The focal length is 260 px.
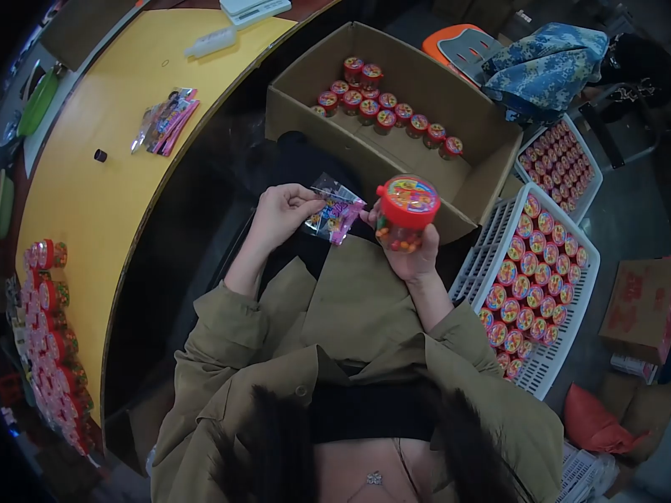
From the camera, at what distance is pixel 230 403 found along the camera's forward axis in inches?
6.88

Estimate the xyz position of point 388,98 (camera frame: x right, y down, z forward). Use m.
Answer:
(0.169, -0.530, 0.767)

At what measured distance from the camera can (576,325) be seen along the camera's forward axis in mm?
495

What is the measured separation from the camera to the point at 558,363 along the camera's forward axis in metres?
0.491

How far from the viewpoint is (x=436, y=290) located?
351mm

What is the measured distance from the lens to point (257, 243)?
33.0 centimetres

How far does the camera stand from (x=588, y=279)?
20.37 inches

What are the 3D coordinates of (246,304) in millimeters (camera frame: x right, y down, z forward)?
(-123, 73, 337)

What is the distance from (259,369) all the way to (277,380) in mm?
21

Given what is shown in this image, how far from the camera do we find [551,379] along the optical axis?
48.5 cm

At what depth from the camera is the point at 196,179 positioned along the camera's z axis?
0.740 meters

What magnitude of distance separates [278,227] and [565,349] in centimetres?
82.8

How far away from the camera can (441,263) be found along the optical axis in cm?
86.6

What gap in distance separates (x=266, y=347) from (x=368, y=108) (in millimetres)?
764

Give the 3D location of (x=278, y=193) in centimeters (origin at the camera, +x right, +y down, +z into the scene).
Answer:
(-7.8, -7.8, 33.7)

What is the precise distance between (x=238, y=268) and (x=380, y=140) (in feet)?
2.364
